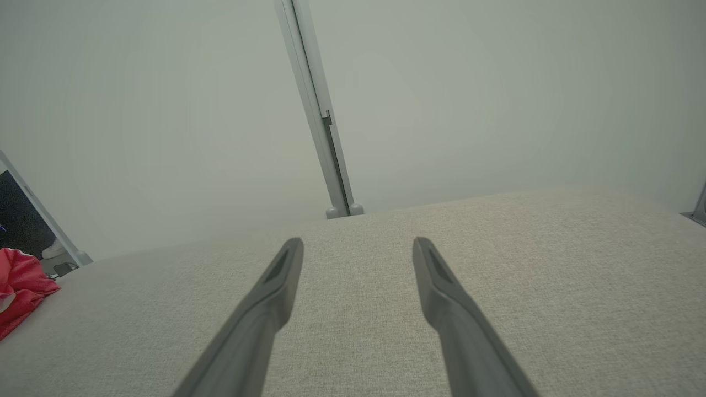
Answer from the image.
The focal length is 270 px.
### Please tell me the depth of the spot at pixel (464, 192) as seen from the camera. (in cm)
74.6

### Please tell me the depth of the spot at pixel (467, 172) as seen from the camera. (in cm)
71.9

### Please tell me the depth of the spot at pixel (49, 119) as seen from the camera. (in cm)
72.3

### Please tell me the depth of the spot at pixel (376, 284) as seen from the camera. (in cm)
28.9

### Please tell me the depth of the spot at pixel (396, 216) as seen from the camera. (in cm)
43.1

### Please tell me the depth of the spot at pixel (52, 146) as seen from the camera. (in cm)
76.4

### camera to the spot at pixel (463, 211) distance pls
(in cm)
40.0

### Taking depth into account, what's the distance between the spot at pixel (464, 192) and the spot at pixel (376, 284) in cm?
55.6

